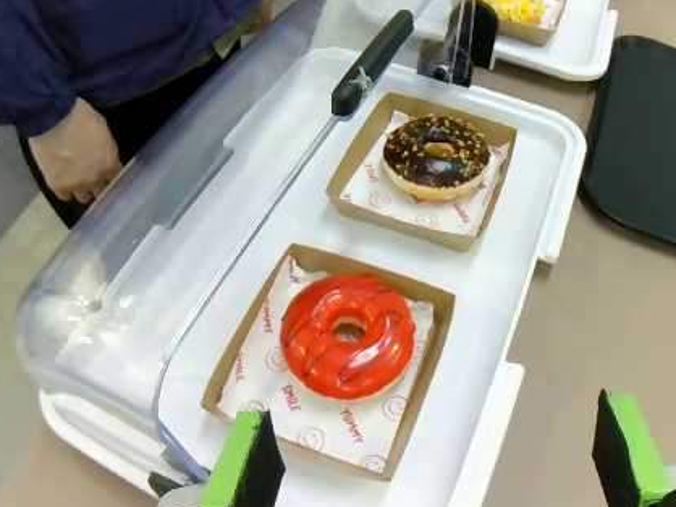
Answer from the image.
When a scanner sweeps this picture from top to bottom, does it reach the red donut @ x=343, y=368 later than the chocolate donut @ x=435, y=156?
Yes.
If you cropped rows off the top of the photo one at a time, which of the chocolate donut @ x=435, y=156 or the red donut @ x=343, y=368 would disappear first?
The chocolate donut.
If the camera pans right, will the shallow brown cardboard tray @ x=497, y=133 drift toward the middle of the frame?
Yes.
